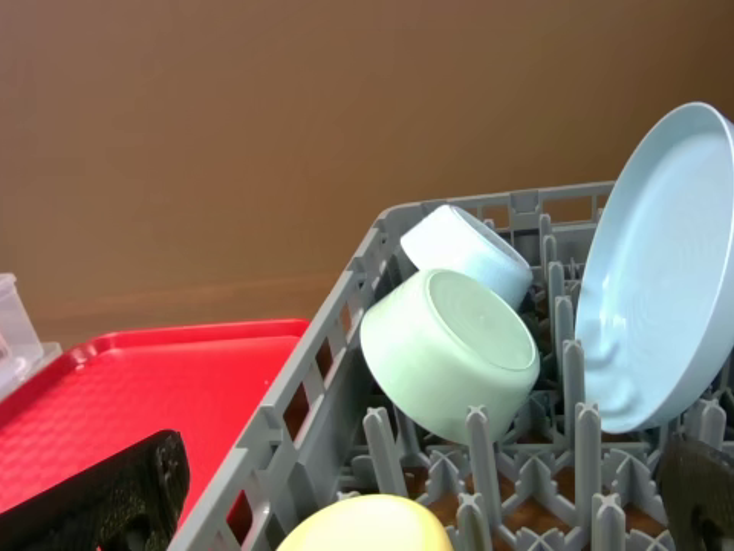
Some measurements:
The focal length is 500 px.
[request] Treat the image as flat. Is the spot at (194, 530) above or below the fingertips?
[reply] below
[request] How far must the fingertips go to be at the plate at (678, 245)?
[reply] 0.26m
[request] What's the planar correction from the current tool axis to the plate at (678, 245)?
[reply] right by 0.15m / down by 0.04m
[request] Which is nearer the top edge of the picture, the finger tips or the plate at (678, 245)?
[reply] the plate at (678, 245)
